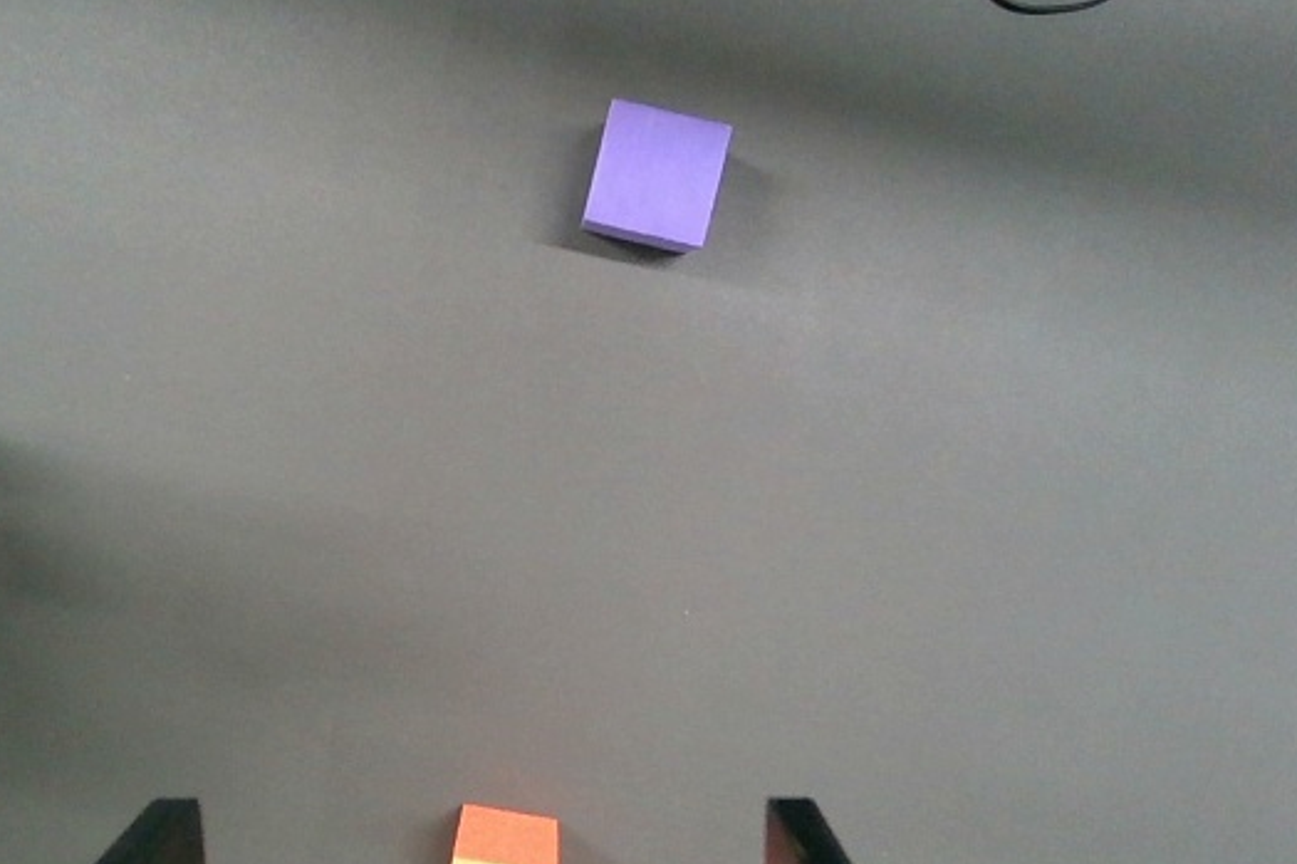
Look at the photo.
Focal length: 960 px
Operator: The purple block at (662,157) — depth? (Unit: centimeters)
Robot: Roughly 48.2 centimeters.
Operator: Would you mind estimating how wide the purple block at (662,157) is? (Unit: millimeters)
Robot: Roughly 61 millimeters.
